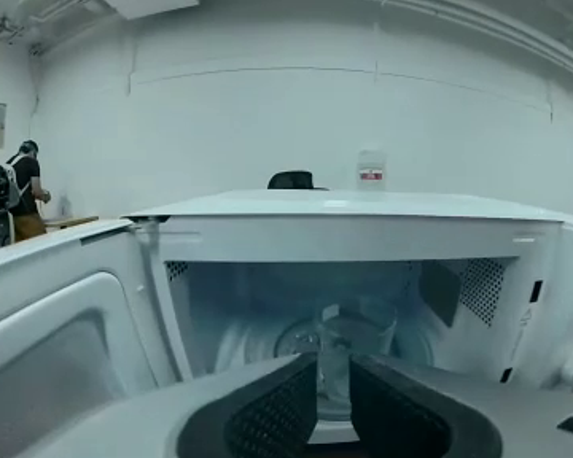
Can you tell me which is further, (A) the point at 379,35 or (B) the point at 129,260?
(A) the point at 379,35

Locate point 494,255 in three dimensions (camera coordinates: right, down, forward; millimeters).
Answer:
(152, 19, 136)

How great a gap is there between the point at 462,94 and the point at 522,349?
112.63 inches

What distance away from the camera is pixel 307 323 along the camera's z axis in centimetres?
37.3

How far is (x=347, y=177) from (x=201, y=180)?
1461mm

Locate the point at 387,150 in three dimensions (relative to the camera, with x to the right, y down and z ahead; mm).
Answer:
(969, -791, 2160)

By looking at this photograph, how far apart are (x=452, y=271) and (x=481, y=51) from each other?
320.6 cm

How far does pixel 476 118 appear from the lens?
1.957 meters

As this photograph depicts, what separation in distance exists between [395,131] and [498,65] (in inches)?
63.86

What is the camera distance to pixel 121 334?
133mm

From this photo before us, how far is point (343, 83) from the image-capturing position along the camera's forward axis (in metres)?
2.091

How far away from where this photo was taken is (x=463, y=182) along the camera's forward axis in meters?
2.109

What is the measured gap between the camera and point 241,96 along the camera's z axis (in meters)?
2.227

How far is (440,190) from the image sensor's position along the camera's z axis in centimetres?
216.2

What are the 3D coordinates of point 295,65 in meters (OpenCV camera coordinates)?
(0.033, -1.589, 2.114)

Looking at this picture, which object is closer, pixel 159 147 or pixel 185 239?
pixel 185 239

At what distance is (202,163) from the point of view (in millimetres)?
2391

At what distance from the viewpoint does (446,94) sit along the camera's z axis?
1.964 meters

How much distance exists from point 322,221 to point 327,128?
90.08 inches

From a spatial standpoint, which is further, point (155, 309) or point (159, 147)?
point (159, 147)

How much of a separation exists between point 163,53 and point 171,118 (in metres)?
0.769
